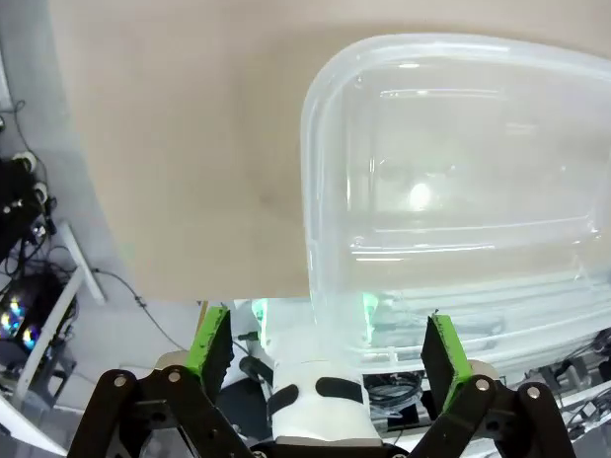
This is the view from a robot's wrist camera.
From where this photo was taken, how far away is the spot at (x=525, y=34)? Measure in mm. 189 millimetres
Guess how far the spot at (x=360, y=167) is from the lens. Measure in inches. 10.0 inches
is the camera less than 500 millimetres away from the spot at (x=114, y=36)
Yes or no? yes
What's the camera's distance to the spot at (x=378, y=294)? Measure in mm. 329 millimetres
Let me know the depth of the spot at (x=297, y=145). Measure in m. 0.244 metres
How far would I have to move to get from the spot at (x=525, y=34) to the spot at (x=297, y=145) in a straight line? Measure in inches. 7.3 inches
